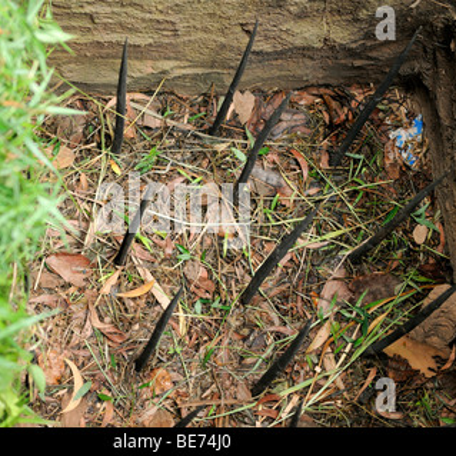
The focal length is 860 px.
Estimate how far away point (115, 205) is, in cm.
176.8
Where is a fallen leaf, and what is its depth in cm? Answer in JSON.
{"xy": [442, 320], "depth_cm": 171.6}
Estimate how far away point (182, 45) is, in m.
1.82
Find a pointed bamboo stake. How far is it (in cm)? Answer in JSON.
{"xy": [372, 103], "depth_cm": 177.3}
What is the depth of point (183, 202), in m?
1.80
